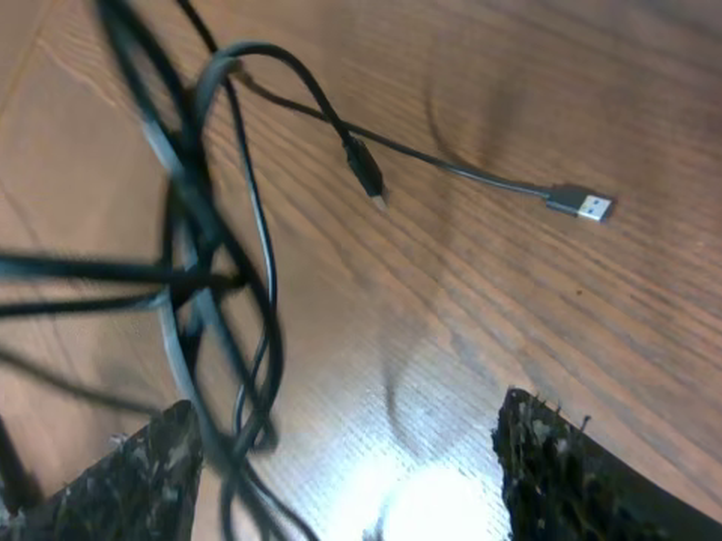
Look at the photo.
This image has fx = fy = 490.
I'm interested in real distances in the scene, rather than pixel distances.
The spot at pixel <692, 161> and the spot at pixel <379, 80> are 205 mm apart.
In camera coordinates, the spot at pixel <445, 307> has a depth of 304 mm.
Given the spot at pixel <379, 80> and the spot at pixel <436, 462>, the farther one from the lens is the spot at pixel <379, 80>.
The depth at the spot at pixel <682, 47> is 265 mm.
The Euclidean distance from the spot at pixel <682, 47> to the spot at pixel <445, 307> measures 188 mm.
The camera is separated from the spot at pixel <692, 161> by 253 mm.
